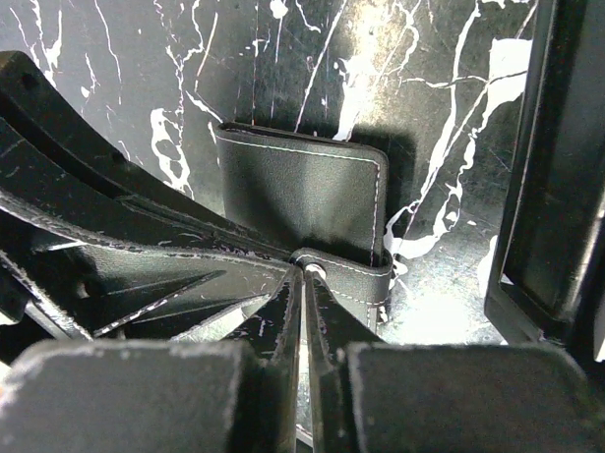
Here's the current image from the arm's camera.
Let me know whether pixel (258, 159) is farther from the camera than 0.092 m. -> Yes
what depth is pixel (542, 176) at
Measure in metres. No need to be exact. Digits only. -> 0.09
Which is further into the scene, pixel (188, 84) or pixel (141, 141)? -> pixel (141, 141)
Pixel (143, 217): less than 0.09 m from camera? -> No
